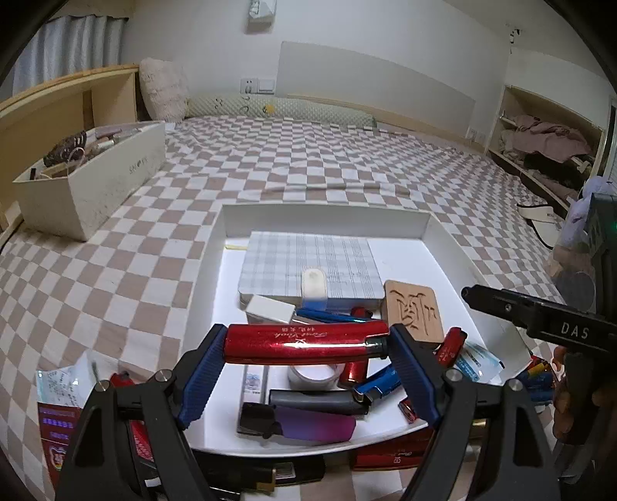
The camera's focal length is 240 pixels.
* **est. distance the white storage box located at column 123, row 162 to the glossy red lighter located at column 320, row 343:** 17.6 in
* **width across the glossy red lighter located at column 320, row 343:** 0.7 in
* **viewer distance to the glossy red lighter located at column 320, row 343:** 4.1 in
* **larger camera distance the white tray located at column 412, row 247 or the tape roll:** the white tray
